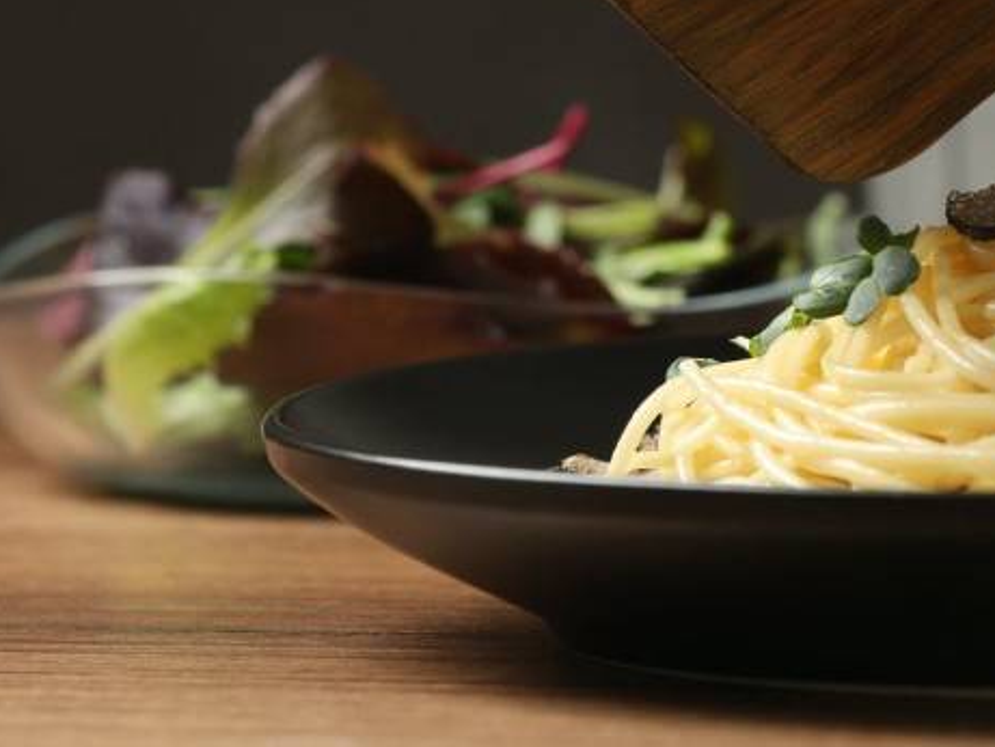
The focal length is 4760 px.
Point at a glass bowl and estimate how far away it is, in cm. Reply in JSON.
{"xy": [260, 363], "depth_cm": 85.9}
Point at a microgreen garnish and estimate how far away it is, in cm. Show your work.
Pixel: (849, 283)
Endpoints: (750, 352), (918, 236)
Size in the image = √((918 - 750)² + (352 - 236)²) = 204 px
True size ≈ 3.1 cm
Depth = focal length · true size / size in the image = 4760 · 3.1 / 204 = 72.3 cm
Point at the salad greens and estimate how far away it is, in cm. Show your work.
Pixel: (380, 232)
Endpoints: (76, 335), (834, 197)
Size in the image = √((834 - 76)² + (335 - 197)²) = 770 px
True size ≈ 14.5 cm
Depth = focal length · true size / size in the image = 4760 · 14.5 / 770 = 89.6 cm
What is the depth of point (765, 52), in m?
0.701
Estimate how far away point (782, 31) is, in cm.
69.8
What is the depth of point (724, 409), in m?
0.721
